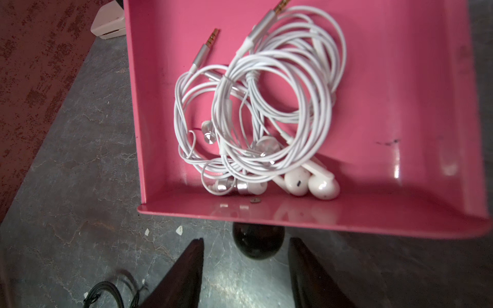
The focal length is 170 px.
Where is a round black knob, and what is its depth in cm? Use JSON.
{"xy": [259, 240], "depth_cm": 9.9}
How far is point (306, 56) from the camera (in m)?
0.092
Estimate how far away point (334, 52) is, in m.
0.089
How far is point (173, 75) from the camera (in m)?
0.140
